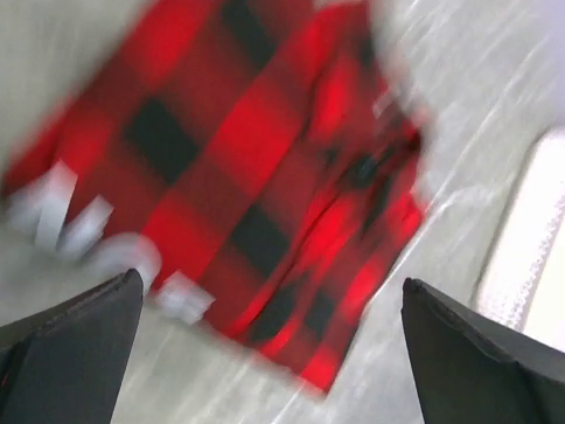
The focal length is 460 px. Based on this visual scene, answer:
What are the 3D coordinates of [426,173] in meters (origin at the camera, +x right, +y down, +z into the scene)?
(0.141, -0.037, 0.447)

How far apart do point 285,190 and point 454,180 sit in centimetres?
31.2

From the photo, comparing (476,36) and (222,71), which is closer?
(222,71)

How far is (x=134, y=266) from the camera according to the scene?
8.26 inches

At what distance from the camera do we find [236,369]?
32.4 cm

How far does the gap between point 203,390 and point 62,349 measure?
0.23 m

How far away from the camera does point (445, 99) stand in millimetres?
432

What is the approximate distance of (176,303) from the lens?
0.744 ft

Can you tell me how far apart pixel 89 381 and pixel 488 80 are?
1.637 ft

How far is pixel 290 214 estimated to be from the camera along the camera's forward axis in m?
0.25

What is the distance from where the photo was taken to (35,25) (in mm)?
181

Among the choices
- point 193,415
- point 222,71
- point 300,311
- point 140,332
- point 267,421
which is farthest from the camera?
point 267,421

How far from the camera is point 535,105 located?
2.018 ft

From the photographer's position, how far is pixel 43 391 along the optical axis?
9.0 centimetres

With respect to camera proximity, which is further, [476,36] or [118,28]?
[476,36]

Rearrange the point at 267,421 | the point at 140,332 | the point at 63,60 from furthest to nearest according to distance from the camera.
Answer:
the point at 267,421 → the point at 140,332 → the point at 63,60

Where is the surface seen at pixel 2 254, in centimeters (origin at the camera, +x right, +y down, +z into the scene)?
(-11.9, 1.8, 19.4)

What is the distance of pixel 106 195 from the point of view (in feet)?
0.62

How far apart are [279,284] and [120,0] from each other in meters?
0.16

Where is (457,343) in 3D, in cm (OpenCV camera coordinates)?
(3.8, 2.9, 9.8)

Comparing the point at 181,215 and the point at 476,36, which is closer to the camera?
the point at 181,215

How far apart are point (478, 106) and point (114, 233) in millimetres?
423

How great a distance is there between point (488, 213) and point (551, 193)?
96 millimetres
